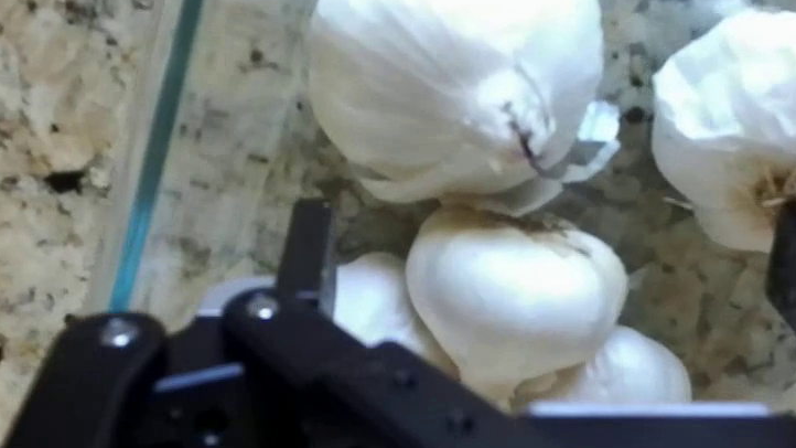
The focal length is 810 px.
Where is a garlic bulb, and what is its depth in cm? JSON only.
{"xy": [771, 93], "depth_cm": 15.6}
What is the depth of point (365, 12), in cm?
15.6
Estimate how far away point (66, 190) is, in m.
0.21
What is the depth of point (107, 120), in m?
0.20
